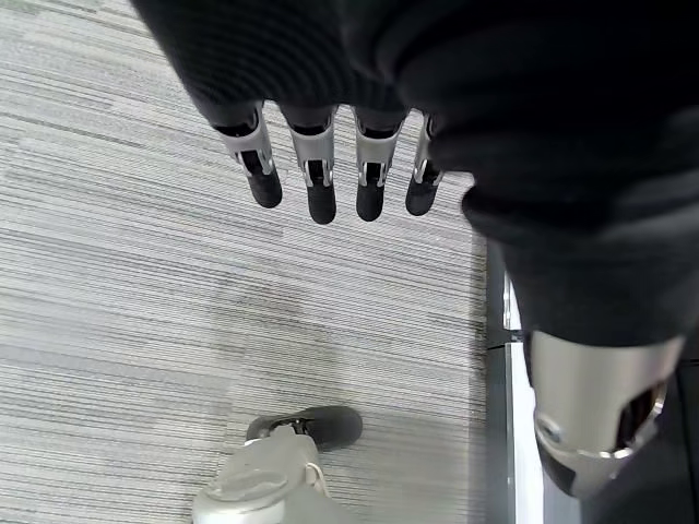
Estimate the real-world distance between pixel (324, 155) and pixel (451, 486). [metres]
0.604 m.
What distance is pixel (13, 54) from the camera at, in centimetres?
58.7 cm.
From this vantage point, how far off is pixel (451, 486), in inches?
22.6 in.
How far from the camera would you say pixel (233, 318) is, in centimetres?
56.6 cm.
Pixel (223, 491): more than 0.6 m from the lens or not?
No.
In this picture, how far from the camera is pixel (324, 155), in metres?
0.153 m.
